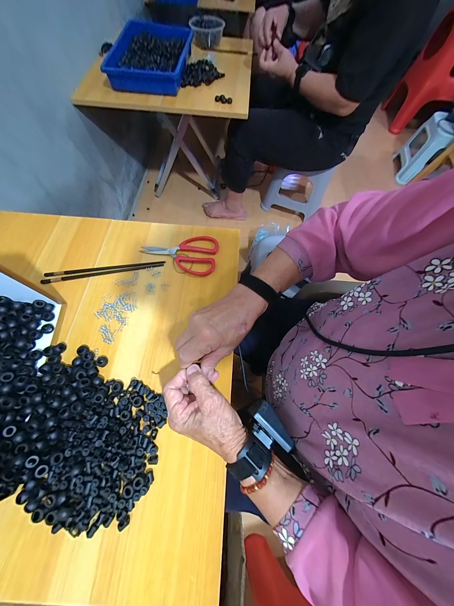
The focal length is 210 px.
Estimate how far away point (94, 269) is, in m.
0.423
